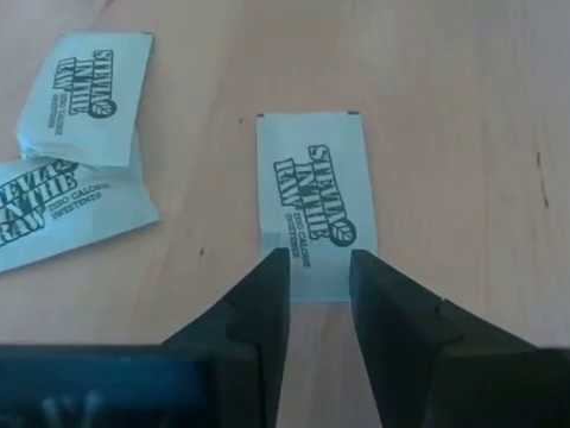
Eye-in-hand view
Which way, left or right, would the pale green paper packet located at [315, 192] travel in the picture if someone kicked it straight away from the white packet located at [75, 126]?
right
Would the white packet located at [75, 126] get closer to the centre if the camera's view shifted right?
no
